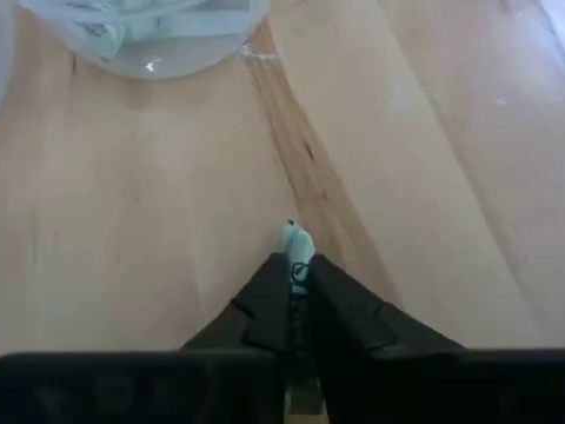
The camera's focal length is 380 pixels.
### How far are the surface at column 452, row 41 and the surface at column 511, row 269 from each other in cm? Format: JSON
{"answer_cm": 7}

### need distance the surface at column 288, row 313 to the surface at column 75, row 222
Give it in cm. Format: JSON
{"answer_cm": 6}

### Depth order question: does the surface at column 288, row 313 come after the surface at column 1, row 238 going away from the camera? Format: JSON
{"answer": false}

